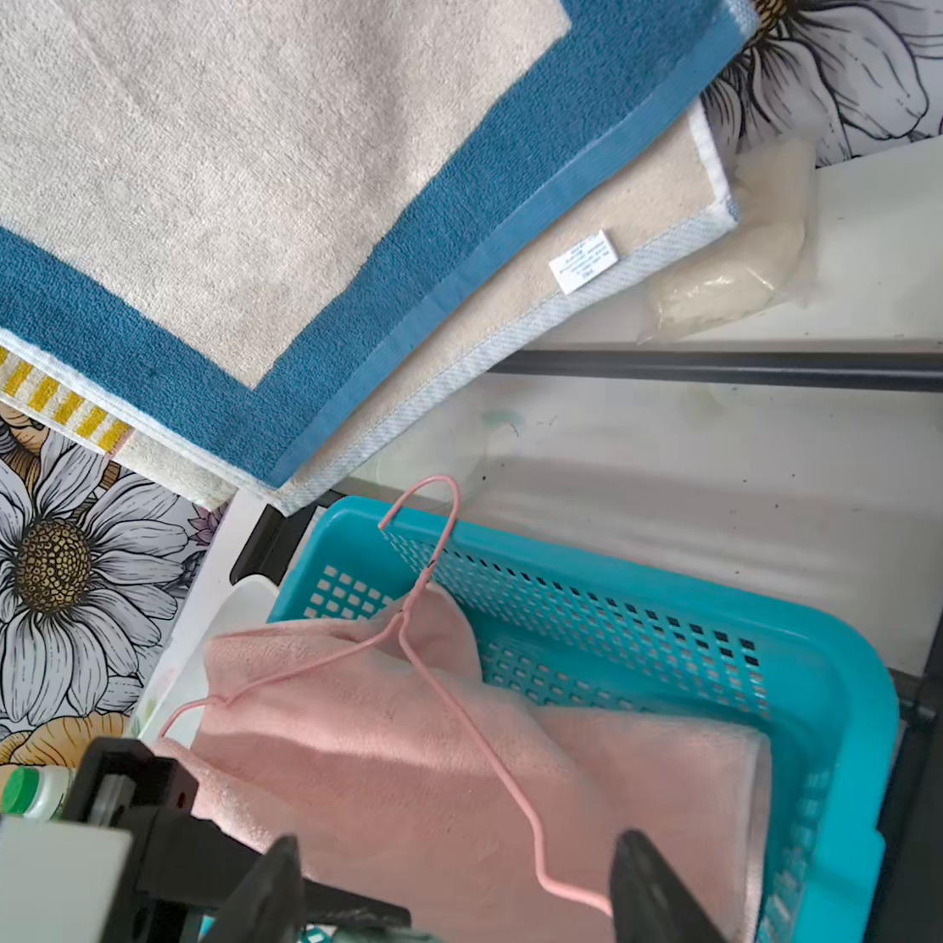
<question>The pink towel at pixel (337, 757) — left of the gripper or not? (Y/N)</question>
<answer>Y</answer>
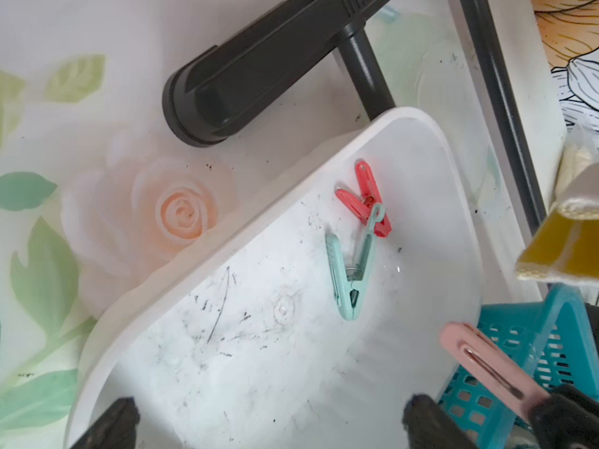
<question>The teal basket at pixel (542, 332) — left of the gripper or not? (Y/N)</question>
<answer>N</answer>
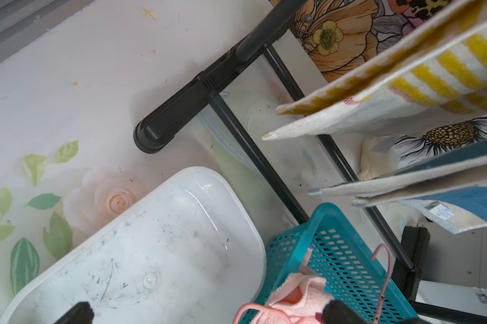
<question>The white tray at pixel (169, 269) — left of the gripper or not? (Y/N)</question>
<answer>Y</answer>
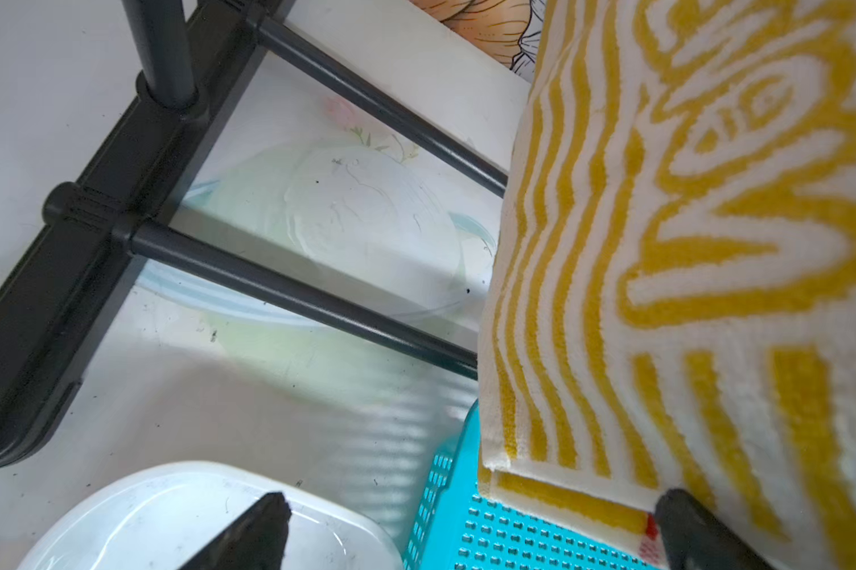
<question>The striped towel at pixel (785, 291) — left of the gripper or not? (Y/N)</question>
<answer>N</answer>
